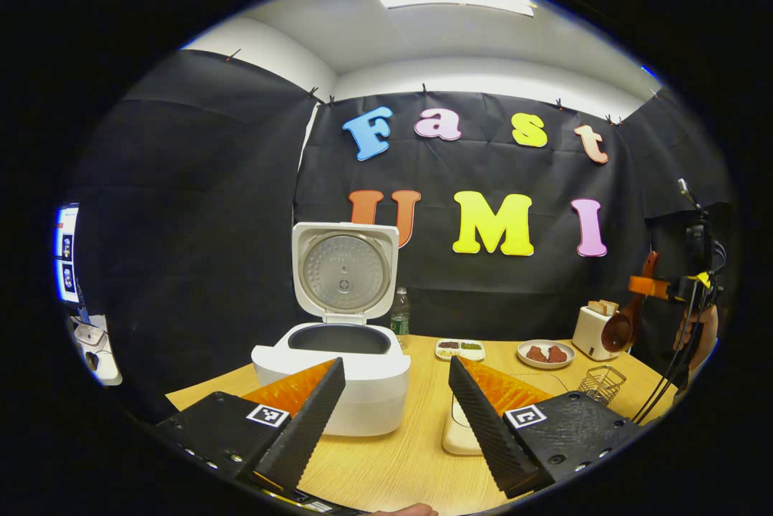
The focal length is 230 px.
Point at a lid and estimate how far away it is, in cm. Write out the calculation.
Location: (345, 253)
Edges: (293, 270), (395, 275)
Size in pixels = sqrt((395 - 293)^2 + (275 - 270)^2) = 102 px
Physical size: about 22.5 cm
Distance = focal length * physical size / size in pixels = 230 * 22.5 / 102 = 50.7 cm
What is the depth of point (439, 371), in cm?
51.1
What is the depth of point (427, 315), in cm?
86.8
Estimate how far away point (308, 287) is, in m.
0.461
